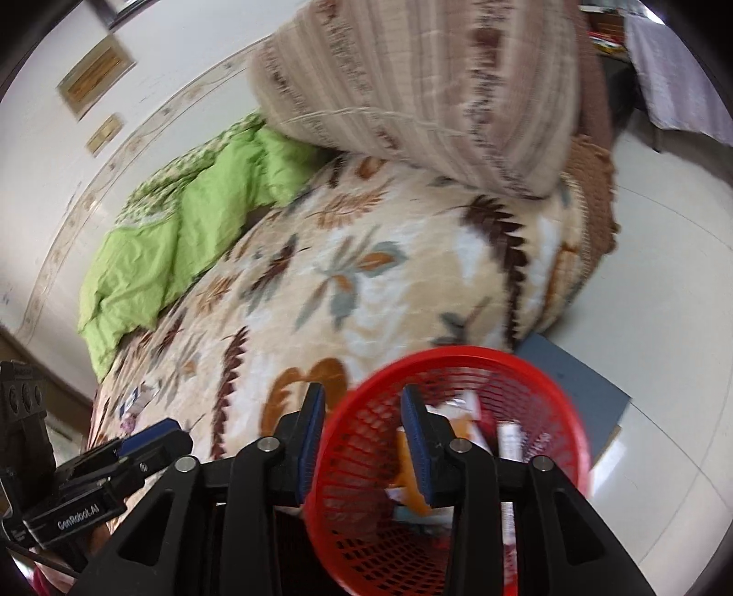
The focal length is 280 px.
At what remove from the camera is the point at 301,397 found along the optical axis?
272 millimetres

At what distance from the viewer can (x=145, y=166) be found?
72.1cm

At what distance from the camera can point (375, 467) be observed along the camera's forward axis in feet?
0.811

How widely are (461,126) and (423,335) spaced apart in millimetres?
213

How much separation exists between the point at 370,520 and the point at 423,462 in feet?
0.672

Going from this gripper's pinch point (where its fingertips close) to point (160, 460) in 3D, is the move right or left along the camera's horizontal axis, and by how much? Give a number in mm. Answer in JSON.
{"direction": "left", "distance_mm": 123}

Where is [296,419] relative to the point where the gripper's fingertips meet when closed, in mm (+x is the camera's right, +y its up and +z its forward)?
(-24, 0, -36)

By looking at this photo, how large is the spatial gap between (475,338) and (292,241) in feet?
1.252

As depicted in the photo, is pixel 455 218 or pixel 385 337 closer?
pixel 385 337

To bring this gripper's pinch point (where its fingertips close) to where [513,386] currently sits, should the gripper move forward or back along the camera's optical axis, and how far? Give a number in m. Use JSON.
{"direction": "forward", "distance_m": 0.058}

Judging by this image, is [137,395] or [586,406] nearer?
[586,406]

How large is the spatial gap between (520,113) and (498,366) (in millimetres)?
218

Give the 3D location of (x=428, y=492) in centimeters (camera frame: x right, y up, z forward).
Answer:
(1.9, -5.0, 6.7)

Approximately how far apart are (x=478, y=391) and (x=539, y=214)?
216mm

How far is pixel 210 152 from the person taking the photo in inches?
27.83

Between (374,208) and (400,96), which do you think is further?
(374,208)

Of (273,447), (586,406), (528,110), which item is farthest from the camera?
(586,406)

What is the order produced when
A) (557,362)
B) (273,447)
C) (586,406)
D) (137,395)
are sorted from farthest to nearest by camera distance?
(137,395) → (557,362) → (586,406) → (273,447)

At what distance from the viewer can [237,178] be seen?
26.04 inches

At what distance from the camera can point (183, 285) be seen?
0.711 m

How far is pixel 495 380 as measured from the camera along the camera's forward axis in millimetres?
200

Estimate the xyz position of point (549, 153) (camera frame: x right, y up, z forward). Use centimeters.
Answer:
(18.7, 16.2, 19.8)

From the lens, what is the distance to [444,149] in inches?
11.08

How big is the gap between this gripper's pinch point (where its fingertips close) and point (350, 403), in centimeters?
10.4

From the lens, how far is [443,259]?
0.943 ft

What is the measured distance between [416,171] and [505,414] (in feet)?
1.378

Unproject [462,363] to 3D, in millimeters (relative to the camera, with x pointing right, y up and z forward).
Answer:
(79, -37, 210)
